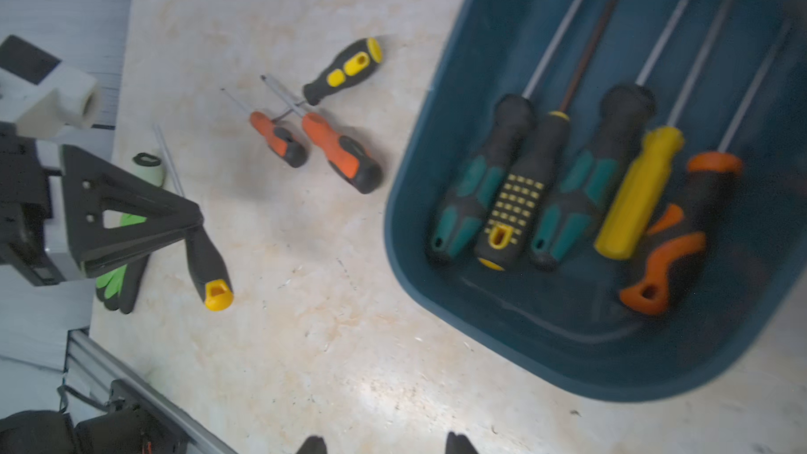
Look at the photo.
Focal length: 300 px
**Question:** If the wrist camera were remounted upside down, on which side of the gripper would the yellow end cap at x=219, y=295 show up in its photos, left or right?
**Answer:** right

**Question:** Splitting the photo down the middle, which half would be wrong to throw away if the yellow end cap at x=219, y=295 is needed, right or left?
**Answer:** left

